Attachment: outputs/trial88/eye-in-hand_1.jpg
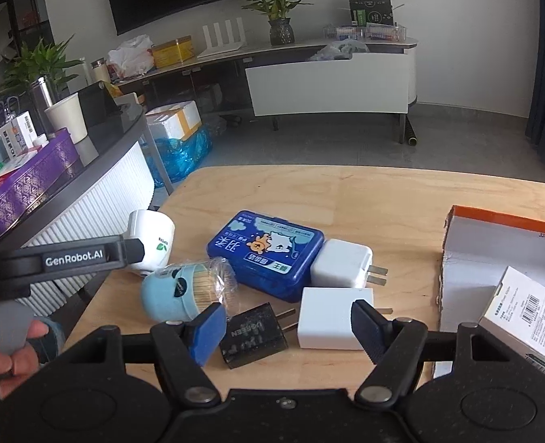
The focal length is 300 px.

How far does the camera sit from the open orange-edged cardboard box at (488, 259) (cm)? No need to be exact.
20 cm.
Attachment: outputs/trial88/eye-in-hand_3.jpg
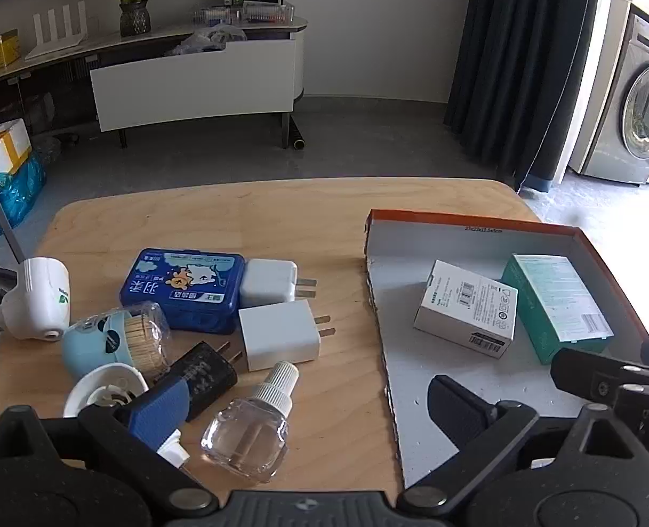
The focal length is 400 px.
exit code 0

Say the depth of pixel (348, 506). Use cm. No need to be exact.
6 cm.
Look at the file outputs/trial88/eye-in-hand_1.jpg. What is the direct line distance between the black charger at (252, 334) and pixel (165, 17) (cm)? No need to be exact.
167 cm.
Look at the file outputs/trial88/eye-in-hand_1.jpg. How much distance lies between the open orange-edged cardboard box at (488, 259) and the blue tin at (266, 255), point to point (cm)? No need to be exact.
19 cm.
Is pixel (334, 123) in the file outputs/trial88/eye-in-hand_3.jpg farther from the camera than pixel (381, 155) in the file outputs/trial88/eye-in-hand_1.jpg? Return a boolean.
True
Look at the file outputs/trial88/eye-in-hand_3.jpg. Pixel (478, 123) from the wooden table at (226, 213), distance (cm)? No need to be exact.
109 cm.
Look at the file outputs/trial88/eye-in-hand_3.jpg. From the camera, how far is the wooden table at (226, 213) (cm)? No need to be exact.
34 cm.
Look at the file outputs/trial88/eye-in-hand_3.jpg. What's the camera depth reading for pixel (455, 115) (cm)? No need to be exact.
131 cm.
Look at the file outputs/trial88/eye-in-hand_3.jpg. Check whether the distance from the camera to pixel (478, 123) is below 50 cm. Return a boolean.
False
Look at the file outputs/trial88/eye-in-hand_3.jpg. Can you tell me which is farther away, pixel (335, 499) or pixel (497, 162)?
Pixel (497, 162).
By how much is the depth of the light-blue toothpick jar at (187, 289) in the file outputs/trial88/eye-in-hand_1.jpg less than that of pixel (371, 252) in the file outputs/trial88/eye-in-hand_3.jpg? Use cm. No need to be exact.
11 cm.
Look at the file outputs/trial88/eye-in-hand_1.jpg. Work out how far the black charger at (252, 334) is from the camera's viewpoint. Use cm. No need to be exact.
19 cm.
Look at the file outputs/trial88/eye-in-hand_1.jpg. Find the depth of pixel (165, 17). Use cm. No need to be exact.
125 cm.
